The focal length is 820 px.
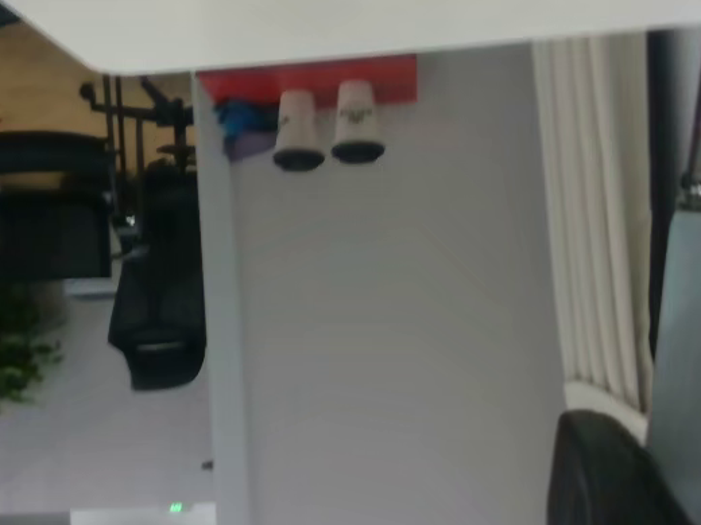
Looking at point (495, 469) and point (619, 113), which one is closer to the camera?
point (619, 113)

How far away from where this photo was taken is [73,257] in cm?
303.1

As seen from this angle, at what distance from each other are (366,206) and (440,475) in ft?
1.754

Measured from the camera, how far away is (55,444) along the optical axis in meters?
6.111

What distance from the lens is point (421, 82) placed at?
156.0 cm

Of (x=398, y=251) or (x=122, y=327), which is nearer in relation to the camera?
(x=398, y=251)

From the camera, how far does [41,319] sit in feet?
20.017

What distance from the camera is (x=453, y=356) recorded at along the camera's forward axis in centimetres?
156.6

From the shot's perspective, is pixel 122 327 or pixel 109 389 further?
pixel 109 389

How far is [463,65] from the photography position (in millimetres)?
1554

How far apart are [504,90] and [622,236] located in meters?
0.453

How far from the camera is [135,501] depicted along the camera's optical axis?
6.088m

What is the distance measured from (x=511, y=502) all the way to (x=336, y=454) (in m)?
0.343

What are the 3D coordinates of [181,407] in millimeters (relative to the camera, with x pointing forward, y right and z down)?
(6035, -1244, 1068)

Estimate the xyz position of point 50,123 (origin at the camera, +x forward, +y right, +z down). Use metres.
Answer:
(3.622, -1.306, -0.608)

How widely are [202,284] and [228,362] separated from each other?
7.532 ft

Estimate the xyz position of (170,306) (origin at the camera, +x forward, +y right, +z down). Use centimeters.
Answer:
(386.8, -84.6, 20.7)

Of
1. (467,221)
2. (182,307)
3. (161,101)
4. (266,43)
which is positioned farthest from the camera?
(182,307)

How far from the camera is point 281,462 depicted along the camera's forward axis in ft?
5.223

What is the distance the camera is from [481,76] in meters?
1.553

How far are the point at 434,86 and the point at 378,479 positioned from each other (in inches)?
29.77

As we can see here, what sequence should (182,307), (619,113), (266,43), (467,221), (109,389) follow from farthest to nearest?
(109,389)
(182,307)
(467,221)
(619,113)
(266,43)

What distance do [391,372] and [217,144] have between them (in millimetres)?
551
